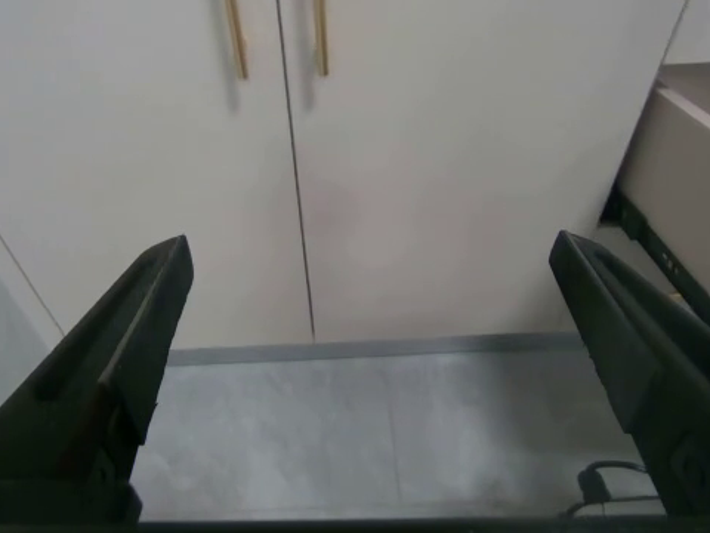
- Which is farther away in this picture, point column 179, row 438 or point column 258, row 255?
= point column 179, row 438
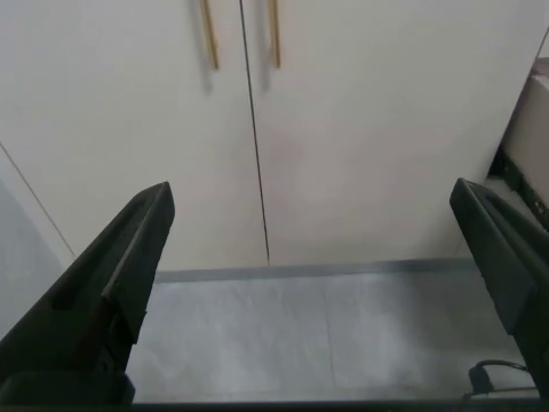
- Which is farther away in this picture, point column 293, row 236 or point column 345, row 102?
= point column 293, row 236
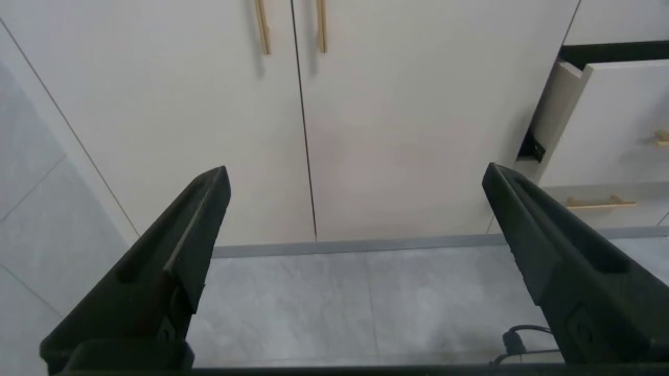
- Which is farther away in this picture, point column 142, row 217 or point column 490, row 263?
= point column 490, row 263
